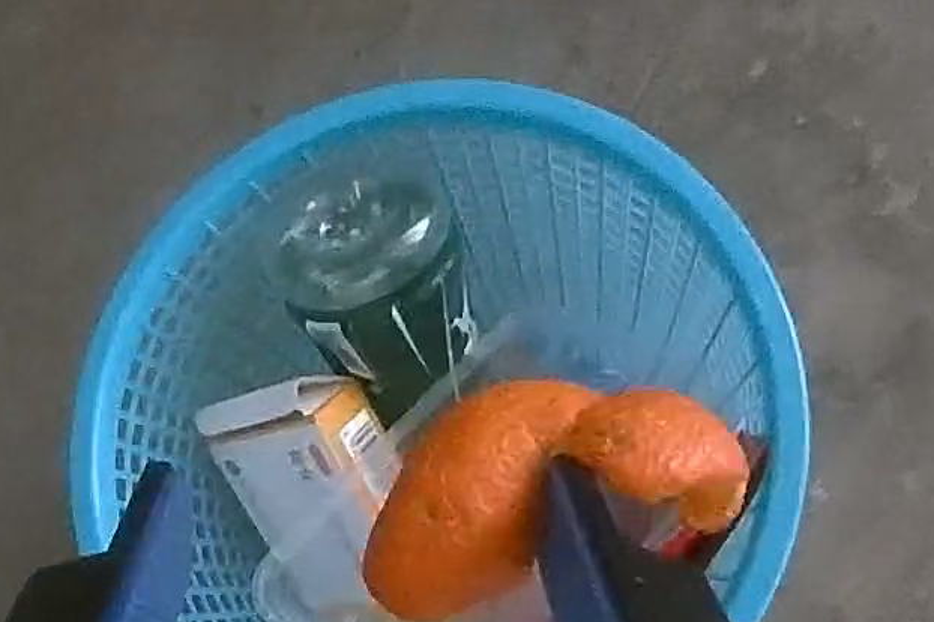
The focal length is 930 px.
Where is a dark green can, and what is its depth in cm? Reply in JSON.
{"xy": [374, 289], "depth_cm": 30.8}
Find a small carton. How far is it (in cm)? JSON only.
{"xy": [292, 452], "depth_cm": 33.1}
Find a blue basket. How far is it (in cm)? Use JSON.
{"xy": [683, 230], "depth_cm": 28.4}
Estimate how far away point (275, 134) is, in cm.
34.3
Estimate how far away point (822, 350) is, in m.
0.441
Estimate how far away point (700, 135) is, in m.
0.508
